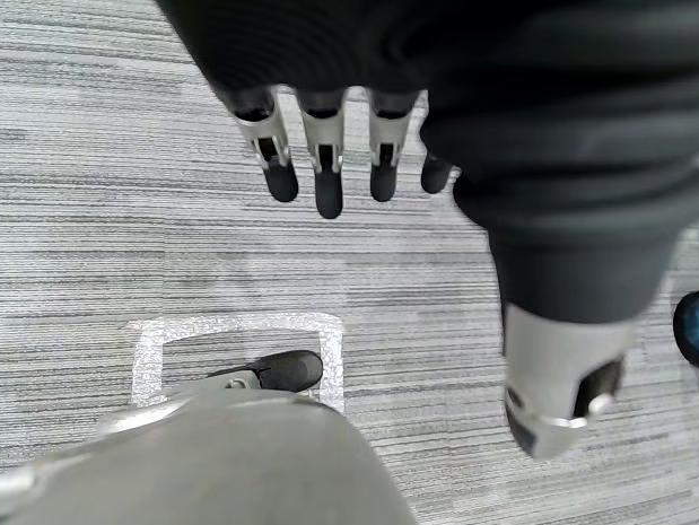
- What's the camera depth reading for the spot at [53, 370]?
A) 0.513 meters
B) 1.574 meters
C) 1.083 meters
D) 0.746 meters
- A
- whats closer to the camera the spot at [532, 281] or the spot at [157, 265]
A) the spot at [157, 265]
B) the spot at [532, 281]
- B
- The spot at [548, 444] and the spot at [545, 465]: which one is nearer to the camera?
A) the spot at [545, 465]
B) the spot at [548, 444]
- B
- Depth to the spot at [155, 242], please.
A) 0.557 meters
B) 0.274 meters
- A
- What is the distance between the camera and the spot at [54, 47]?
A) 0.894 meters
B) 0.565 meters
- B
